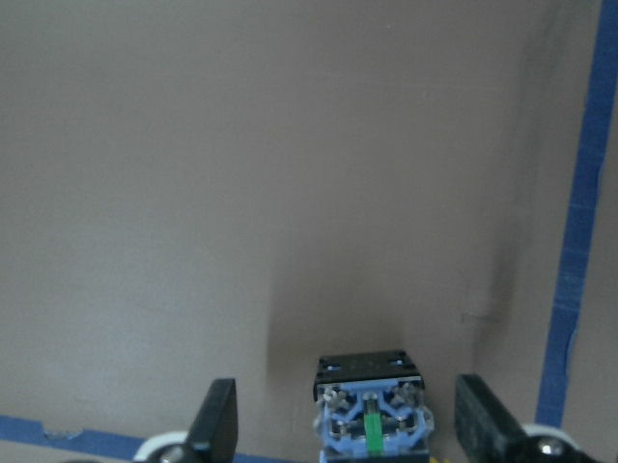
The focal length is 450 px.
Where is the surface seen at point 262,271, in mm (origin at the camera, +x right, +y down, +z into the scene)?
(-18, 14, 167)

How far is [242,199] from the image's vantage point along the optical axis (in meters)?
0.166

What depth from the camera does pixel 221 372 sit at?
0.169 m

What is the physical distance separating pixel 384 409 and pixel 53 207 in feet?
0.459

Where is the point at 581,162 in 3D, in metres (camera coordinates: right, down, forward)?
(0.098, -0.025, 0.161)

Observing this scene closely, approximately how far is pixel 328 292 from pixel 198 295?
4.9cm

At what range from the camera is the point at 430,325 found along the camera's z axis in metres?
0.166

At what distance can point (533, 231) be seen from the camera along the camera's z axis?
162 millimetres

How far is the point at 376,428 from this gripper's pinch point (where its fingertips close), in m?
0.023

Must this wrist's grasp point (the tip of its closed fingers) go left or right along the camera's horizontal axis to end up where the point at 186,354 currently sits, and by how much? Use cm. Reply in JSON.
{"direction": "left", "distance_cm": 5.9}

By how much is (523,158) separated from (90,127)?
0.160 m

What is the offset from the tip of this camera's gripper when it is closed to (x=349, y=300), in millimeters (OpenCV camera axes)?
(2, -33, 6)

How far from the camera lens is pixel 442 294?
16.5 centimetres

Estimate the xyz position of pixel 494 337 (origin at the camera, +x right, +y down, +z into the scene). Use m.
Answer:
(0.068, 0.038, 0.165)

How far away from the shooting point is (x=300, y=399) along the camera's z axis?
169 mm

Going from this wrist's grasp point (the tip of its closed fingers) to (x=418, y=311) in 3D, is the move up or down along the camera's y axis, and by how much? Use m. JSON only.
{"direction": "up", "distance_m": 0.029}

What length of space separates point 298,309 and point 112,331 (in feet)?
0.235

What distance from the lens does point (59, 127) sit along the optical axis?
0.168 meters

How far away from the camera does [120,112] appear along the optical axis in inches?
6.56

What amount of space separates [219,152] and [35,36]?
0.082 metres

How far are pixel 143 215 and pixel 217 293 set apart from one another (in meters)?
0.040

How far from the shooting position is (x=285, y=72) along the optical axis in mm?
163
